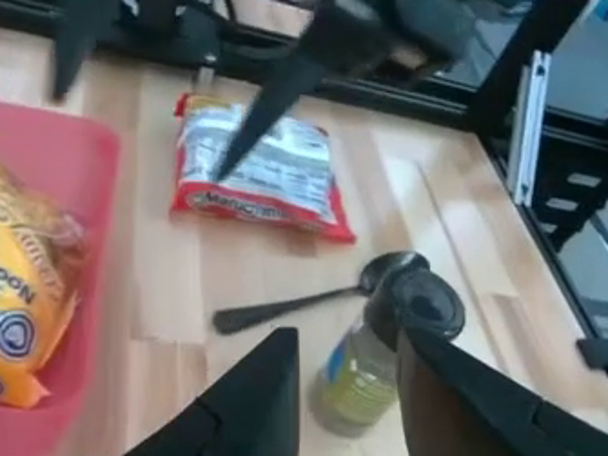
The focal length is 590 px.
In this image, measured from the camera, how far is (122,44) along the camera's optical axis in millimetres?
502

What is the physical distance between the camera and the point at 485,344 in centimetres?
43.0

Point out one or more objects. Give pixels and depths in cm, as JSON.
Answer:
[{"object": "spice jar", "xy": [378, 355], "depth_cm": 28.7}]

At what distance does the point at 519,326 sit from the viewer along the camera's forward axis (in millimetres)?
458

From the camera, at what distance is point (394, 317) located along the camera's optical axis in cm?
27.4

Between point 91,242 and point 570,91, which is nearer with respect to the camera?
point 91,242

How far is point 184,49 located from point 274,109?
335mm

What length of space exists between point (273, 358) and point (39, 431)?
0.190 meters

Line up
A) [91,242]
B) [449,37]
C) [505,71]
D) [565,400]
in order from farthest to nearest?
[505,71], [565,400], [91,242], [449,37]

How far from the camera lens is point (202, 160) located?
1.348ft

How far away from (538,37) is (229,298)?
1.361 feet

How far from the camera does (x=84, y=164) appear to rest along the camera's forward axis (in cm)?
35.0

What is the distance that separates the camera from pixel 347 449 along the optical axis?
0.331 m

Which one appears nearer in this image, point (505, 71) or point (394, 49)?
point (394, 49)

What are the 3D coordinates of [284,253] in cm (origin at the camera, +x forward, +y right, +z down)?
(42.1, -1.4, 1.8)

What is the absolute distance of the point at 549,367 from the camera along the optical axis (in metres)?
0.436

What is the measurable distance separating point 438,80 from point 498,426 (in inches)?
24.65

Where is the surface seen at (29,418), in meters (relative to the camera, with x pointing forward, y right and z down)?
(0.222, -0.105, 0.073)
